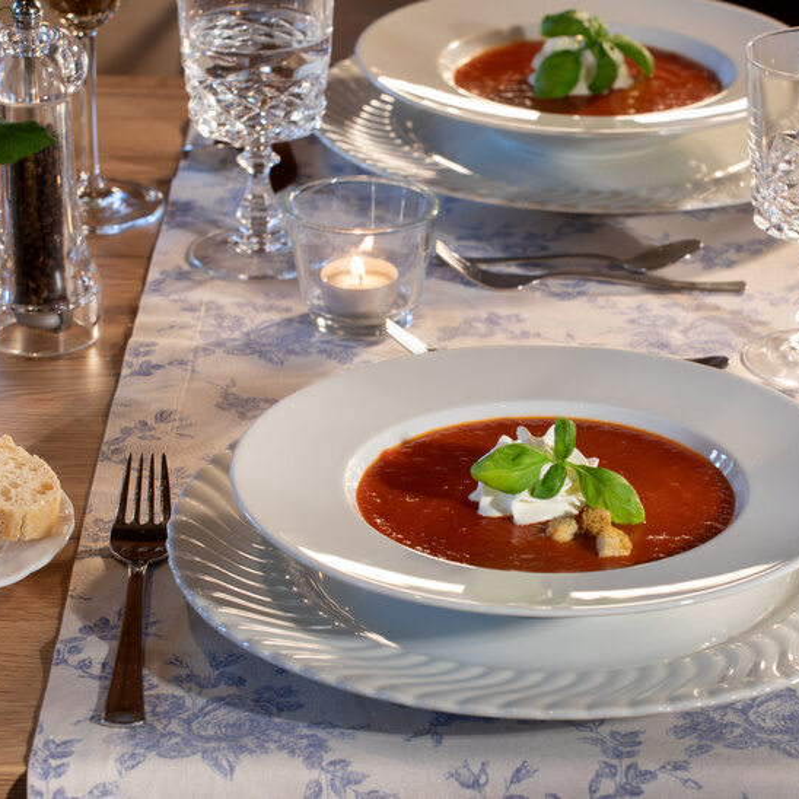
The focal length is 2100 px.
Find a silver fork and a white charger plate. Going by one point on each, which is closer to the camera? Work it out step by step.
Silver fork: pixel (599, 276), depth ≈ 109.6 cm
White charger plate: pixel (559, 648), depth ≈ 75.7 cm
Depths: 75.7 < 109.6
Closer to the camera: white charger plate
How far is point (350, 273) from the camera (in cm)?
103.1
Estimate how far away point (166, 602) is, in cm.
80.7
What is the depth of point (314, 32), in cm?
111.4
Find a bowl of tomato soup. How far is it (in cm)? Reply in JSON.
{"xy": [616, 420], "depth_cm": 86.9}
